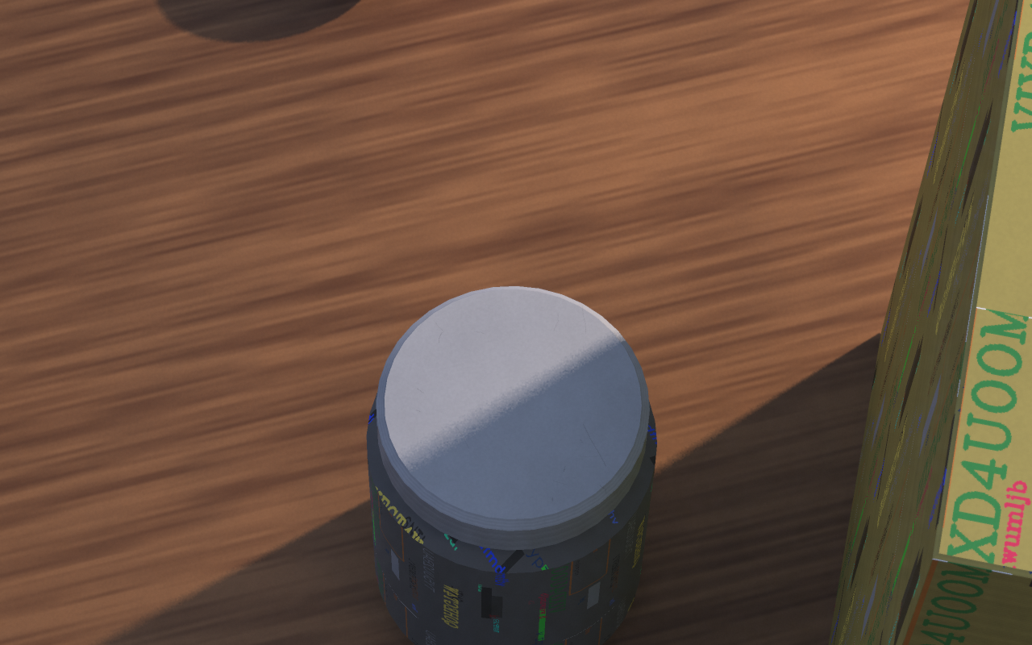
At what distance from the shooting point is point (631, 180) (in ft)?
2.669

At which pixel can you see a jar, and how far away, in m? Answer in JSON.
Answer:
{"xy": [510, 472], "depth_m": 0.665}

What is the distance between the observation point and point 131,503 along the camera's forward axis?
2.506ft

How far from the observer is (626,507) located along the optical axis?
0.681m

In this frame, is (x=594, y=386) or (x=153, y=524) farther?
(x=153, y=524)

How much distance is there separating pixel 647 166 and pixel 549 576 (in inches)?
6.82

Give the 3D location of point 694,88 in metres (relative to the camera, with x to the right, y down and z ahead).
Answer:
(0.051, -0.067, 0.828)

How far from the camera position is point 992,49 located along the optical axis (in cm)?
53.4

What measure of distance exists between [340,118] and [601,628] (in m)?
0.179

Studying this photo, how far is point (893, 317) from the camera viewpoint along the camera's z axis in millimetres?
731

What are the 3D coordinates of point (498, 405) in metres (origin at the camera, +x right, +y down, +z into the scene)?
(-0.004, 0.019, 0.673)

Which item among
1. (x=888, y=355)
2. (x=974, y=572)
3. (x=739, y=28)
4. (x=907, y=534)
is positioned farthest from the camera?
(x=739, y=28)

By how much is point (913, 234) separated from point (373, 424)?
14.1 cm

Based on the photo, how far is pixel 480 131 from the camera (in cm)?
82.0

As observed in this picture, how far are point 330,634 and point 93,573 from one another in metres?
0.065

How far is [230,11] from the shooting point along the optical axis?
2.751ft

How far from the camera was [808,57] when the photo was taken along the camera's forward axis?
2.736 feet

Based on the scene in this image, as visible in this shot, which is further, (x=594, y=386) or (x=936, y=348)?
(x=594, y=386)
